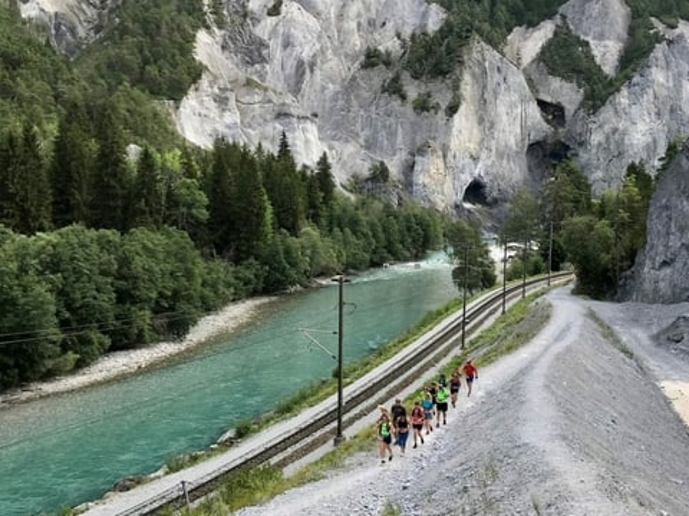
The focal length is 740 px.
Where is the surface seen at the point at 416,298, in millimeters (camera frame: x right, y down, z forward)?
(7218, 4068, 73009)

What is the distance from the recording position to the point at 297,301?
70018 millimetres

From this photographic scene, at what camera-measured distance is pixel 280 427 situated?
96.1ft

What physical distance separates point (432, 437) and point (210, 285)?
43846 mm

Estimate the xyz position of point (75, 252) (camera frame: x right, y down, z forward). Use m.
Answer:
(-16.70, -0.31, 46.97)

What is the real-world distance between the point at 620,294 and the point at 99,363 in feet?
120

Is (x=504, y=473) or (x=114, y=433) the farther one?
(x=114, y=433)

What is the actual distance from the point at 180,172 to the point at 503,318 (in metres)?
35.6

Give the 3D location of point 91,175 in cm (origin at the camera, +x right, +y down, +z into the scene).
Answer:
(-2009, -656, 5995)

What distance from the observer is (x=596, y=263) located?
55924 millimetres

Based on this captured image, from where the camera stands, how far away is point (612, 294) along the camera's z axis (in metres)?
55.9

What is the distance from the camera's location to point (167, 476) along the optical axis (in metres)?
25.1

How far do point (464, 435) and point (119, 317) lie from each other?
33.7m

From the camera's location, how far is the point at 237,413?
35245mm

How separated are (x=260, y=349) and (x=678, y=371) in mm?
26672

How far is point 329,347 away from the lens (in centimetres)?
4978

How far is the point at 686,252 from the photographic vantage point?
143ft

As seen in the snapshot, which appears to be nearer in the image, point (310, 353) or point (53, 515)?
point (53, 515)

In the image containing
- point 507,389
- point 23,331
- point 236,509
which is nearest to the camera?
point 236,509

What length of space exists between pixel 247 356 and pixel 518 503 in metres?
34.7

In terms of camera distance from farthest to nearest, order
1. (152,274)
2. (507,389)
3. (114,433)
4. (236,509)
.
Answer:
(152,274)
(114,433)
(507,389)
(236,509)

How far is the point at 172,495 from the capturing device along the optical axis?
22572 millimetres
